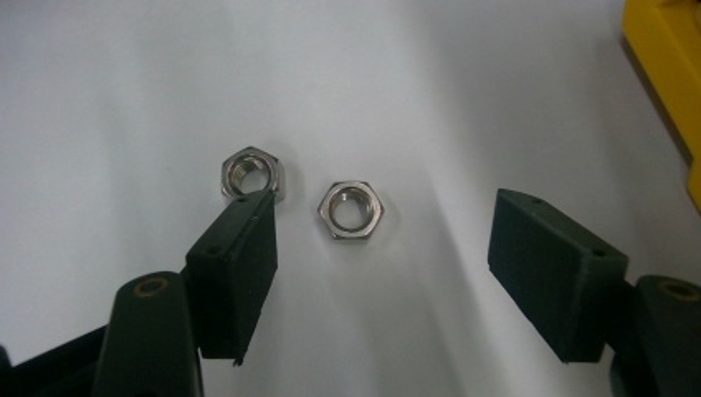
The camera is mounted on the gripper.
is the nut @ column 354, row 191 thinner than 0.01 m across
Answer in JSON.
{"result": false}
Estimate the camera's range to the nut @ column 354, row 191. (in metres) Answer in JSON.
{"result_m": 0.125}
